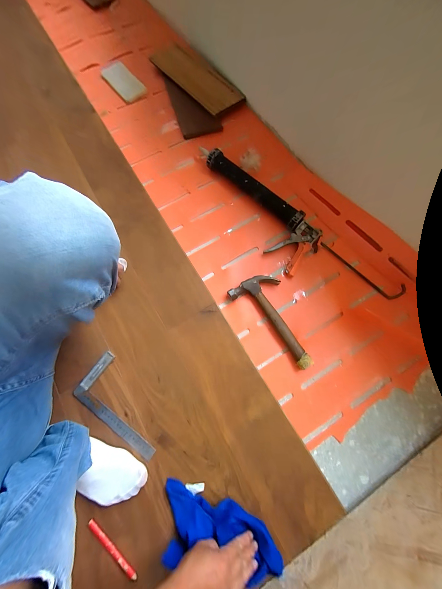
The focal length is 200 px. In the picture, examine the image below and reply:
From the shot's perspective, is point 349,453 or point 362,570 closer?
point 362,570

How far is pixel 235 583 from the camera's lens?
0.351m

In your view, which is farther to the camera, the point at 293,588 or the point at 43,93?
the point at 43,93

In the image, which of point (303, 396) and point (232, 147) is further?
point (232, 147)

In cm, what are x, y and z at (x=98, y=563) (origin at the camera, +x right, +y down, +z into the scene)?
(-24.2, 53.1, 39.5)

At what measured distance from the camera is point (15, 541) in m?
0.155

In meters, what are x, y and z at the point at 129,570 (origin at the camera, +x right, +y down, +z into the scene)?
(-0.182, 0.551, 0.400)

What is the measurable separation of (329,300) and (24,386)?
67.9 centimetres

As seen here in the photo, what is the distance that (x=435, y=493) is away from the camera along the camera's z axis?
14.64 inches

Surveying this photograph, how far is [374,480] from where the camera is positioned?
0.455 meters

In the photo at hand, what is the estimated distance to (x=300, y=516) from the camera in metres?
0.422

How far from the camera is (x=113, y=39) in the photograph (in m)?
0.882

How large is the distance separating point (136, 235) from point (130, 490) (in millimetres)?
643

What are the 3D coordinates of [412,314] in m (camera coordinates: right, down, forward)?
(0.506, 0.053, 0.528)

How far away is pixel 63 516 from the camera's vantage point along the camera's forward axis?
0.213 metres

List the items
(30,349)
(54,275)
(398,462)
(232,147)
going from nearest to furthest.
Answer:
(54,275)
(30,349)
(398,462)
(232,147)

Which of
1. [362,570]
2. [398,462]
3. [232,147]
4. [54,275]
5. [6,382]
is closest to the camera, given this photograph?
[54,275]

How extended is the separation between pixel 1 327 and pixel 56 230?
0.120 meters

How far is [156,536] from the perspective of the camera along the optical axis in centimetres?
41.9

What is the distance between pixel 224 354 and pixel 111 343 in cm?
30.6

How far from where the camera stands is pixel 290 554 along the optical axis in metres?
0.416

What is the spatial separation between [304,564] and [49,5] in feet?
7.313

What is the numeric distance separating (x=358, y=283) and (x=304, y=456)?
0.466 metres
